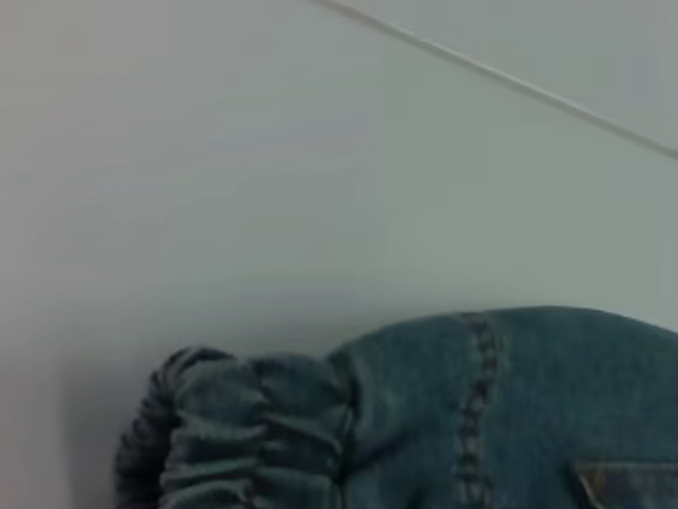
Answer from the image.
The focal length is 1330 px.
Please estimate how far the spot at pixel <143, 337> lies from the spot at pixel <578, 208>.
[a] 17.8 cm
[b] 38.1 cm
a
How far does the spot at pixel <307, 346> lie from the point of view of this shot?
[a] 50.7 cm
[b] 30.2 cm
b
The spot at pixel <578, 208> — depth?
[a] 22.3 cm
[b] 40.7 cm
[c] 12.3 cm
b
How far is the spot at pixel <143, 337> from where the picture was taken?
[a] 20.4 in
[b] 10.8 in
b
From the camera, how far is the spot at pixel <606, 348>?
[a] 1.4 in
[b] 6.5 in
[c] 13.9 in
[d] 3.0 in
c
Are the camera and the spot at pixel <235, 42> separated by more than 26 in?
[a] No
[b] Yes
a
